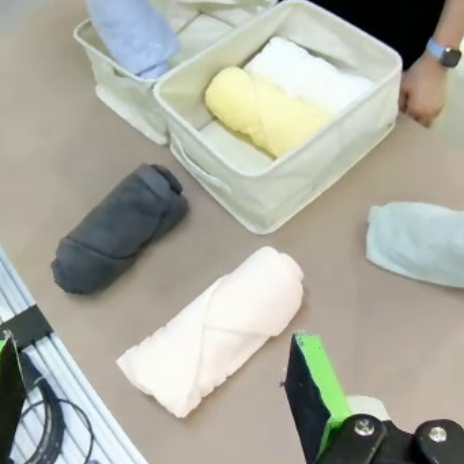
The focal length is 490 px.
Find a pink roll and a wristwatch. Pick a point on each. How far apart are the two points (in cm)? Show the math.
Pink roll: at (188, 358), depth ~ 50.7 cm
Wristwatch: at (448, 56), depth ~ 65.7 cm
Difference across the image ~ 57.6 cm
Depth difference = 65.7 - 50.7 = 15.0 cm
Total distance = sqrt(difference across the image**2 + depth difference**2) = sqrt(57.6**2 + 15.0**2) = 59.5 cm
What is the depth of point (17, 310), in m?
0.85
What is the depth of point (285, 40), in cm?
71.1
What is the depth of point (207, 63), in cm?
68.2
